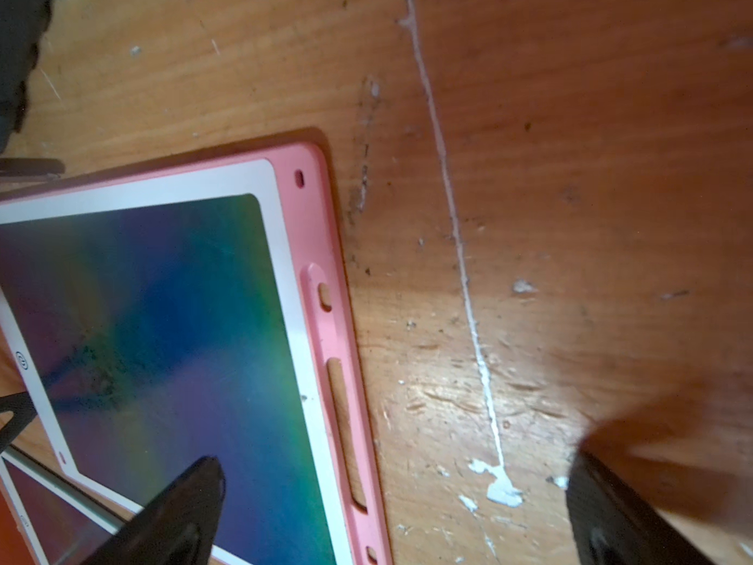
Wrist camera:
Prompt: What's the depth to the pink-framed tablet at pixel x=152, y=280, in centimeters? No need to be exact. Number only.
Response: 16

Prompt: Gripper needs to face the pink-framed tablet at pixel x=152, y=280. What's the shift across and up/down, in centimeters? No need to be exact. Number only. Positive means right and up.
Response: -11, 1

